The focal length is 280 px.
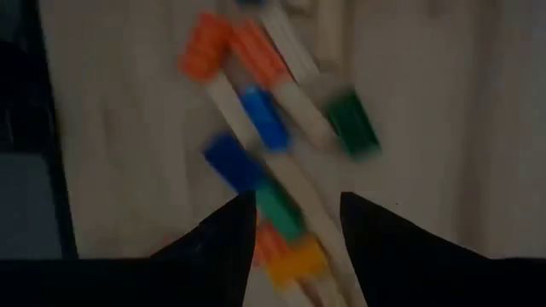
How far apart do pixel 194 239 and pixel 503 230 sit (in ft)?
1.209

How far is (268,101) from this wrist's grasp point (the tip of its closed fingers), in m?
0.193

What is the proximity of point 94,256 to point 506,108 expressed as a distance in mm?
505

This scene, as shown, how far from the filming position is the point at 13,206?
34.6 centimetres

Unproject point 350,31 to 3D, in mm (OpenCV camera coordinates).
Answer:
(79, -128, 287)

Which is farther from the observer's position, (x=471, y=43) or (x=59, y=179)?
(x=59, y=179)

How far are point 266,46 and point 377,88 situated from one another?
0.125m

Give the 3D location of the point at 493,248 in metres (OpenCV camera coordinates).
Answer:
(0.247, 0.105, 0.308)

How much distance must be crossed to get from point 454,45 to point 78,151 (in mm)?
435

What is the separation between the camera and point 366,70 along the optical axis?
291mm

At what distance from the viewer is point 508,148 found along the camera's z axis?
0.957ft

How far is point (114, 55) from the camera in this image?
1.011 feet

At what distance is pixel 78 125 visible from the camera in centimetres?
32.3

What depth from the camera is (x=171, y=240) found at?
33.5cm

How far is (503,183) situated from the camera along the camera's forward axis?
0.297 metres

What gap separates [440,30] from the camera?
281 millimetres

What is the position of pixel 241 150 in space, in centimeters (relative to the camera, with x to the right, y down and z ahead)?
(-3.6, -0.5, 29.9)

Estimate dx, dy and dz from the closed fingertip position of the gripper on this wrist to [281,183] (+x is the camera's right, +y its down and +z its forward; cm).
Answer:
(-0.3, 1.4, 20.4)

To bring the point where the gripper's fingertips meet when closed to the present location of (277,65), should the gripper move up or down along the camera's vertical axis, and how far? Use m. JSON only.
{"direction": "up", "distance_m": 0.110}

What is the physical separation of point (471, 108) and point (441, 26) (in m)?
0.091

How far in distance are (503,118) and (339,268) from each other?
0.241 metres

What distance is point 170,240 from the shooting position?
0.335 m

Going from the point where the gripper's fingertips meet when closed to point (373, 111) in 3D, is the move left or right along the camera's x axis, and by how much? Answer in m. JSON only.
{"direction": "right", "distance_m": 0.096}
